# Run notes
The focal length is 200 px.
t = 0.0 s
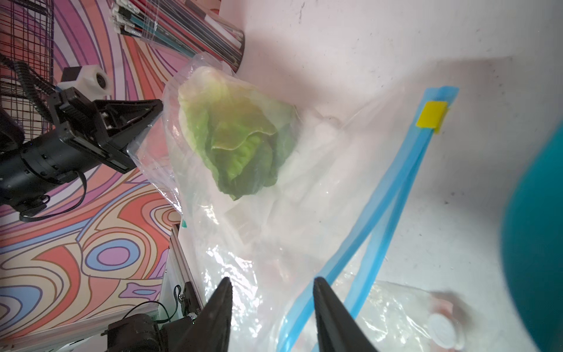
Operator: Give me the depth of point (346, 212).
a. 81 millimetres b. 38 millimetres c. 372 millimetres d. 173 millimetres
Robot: d.
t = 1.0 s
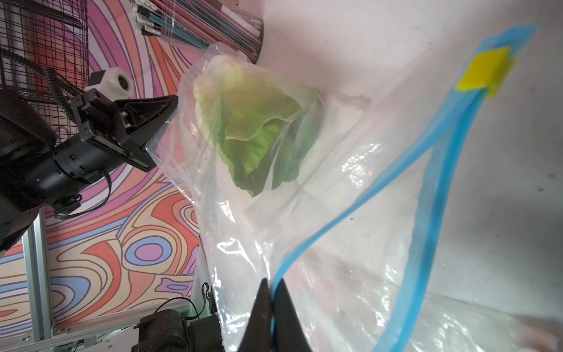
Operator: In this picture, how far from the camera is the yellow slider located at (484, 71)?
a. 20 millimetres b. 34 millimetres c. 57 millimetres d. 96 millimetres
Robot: d.
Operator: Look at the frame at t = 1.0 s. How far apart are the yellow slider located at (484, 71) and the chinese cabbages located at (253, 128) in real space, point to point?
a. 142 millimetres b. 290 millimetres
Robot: a.
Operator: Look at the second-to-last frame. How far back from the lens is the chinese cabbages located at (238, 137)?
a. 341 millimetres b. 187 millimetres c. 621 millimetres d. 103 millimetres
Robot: b.
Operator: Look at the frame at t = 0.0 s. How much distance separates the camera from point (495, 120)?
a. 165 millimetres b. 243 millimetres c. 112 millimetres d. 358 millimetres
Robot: c.
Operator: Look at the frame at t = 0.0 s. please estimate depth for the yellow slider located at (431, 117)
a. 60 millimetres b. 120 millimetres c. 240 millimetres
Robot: b.
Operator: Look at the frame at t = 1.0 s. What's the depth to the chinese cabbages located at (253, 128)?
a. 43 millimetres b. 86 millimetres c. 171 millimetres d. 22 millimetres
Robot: c.
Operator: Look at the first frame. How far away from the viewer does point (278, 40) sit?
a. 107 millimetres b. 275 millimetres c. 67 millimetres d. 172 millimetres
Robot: b.
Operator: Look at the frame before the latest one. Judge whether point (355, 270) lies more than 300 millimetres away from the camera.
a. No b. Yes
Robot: a.
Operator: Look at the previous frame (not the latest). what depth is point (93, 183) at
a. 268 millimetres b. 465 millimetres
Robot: b.
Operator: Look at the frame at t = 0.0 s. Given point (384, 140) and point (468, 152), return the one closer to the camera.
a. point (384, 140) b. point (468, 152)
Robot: b.
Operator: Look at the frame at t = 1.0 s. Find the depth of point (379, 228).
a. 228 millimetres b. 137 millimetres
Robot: b.
